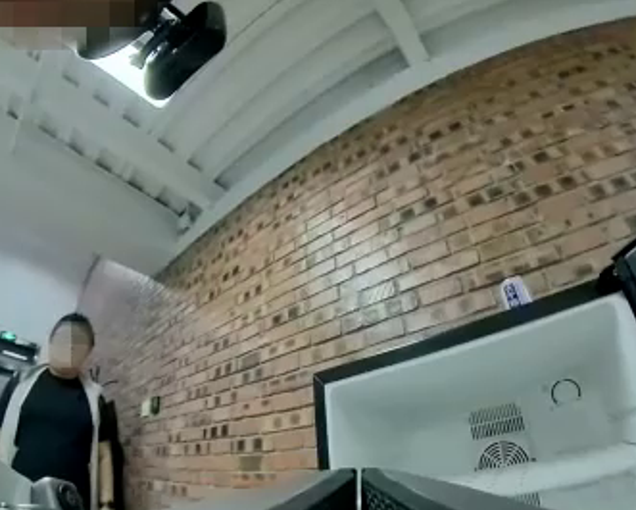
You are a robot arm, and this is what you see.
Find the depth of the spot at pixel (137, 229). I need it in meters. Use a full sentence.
Looking through the camera, the spot at pixel (137, 229) is about 2.05 m away.
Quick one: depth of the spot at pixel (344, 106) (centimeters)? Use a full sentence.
Looking through the camera, the spot at pixel (344, 106) is about 154 cm away.
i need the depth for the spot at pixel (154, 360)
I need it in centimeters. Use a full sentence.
Relative to the camera, the spot at pixel (154, 360) sits at a depth of 160 cm.
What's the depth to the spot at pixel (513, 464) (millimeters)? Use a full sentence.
The z-distance from the camera to the spot at pixel (513, 464) is 298 mm.
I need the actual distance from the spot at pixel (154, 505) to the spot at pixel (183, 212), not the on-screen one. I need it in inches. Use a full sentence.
The straight-line distance between the spot at pixel (154, 505) and the spot at pixel (183, 212) is 81 in.
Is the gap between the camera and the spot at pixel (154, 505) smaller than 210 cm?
yes
